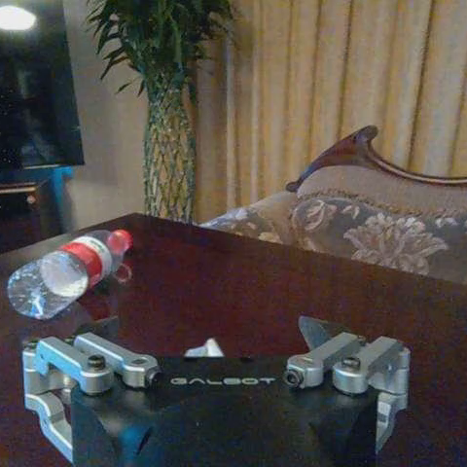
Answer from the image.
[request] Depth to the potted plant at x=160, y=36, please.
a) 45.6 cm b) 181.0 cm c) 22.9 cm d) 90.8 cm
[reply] b
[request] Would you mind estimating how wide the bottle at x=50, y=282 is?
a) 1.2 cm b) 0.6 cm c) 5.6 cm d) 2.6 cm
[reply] c
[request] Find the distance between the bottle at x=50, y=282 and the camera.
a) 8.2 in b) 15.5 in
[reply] b
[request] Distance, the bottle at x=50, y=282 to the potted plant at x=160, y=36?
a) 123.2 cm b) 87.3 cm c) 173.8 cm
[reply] c
